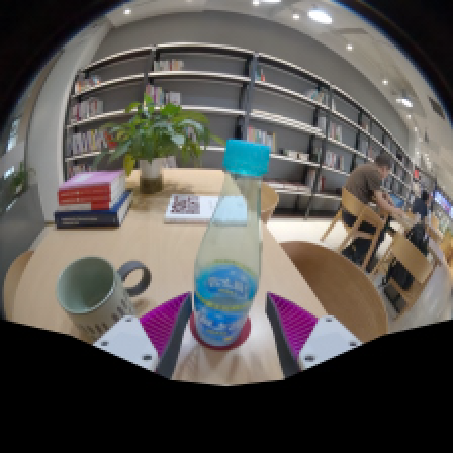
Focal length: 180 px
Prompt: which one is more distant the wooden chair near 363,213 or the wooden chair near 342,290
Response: wooden chair near 363,213

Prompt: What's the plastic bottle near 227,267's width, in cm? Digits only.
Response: 4.5

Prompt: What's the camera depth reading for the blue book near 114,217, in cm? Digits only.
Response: 38.1

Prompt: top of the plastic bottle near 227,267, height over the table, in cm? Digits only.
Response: 22.8

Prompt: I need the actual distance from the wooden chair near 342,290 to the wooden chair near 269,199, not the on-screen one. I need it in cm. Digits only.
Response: 55.1

